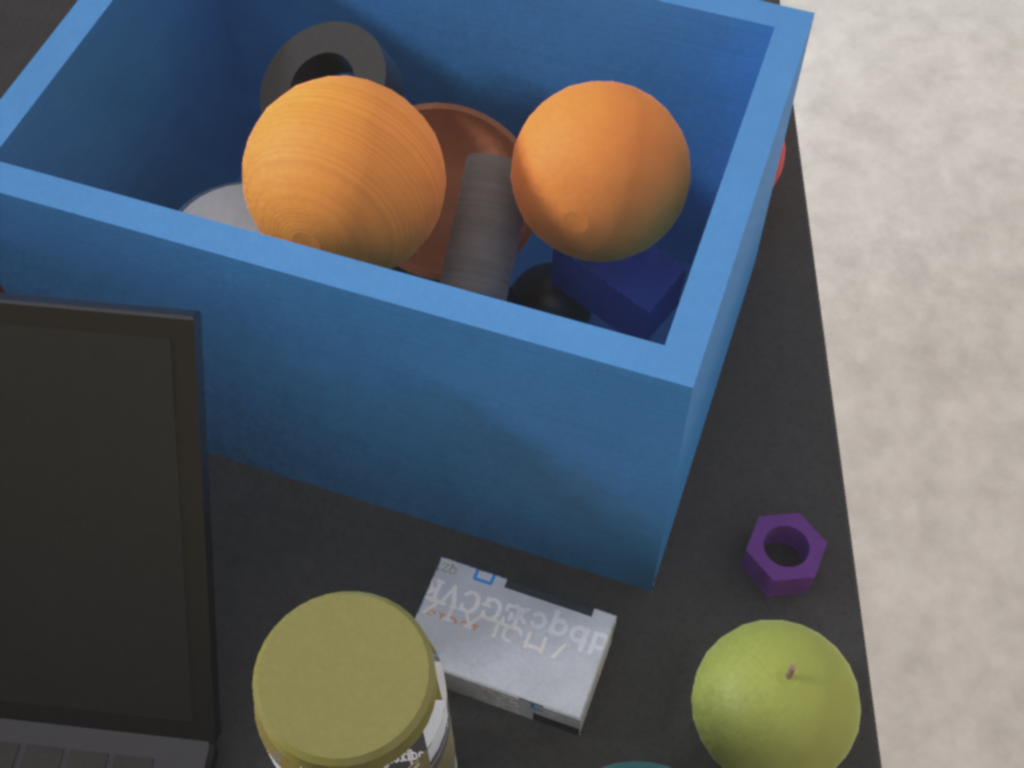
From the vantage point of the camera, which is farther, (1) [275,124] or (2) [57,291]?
(2) [57,291]

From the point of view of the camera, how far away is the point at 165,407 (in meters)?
0.474

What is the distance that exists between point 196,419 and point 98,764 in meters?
0.163

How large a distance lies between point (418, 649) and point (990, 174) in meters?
1.750

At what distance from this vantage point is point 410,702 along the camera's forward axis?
0.416 metres

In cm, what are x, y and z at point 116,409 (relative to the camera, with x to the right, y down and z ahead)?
(-14.6, 0.9, 47.6)

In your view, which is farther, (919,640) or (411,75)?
(919,640)

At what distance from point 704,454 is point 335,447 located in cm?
17.9

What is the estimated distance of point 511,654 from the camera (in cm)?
54.7

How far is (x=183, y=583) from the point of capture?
505 millimetres

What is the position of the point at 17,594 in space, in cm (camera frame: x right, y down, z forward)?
(-19.8, 8.4, 51.5)

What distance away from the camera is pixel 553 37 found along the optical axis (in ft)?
1.928

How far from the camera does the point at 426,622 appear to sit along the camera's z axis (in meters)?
0.555

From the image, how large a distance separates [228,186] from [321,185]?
0.138 m

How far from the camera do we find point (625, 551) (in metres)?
0.562

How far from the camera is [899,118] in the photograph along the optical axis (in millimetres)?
2017

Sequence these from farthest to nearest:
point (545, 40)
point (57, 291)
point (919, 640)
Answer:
point (919, 640) → point (545, 40) → point (57, 291)
